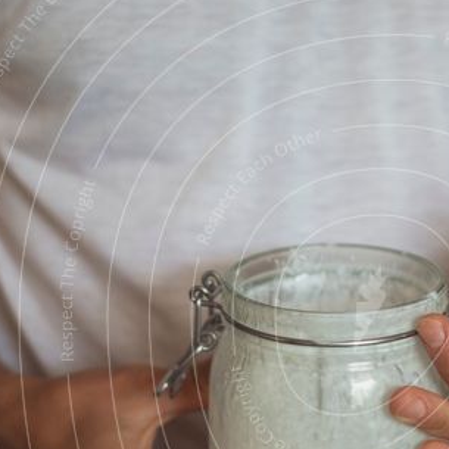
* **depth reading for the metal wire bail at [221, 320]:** 84 cm
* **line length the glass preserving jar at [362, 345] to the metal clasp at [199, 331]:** 9 cm
